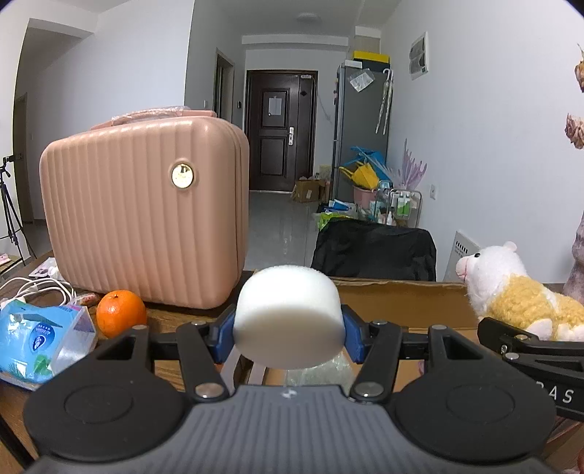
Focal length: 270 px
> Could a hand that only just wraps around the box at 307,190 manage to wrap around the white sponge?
yes
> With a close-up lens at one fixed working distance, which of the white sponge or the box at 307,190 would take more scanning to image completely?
the box
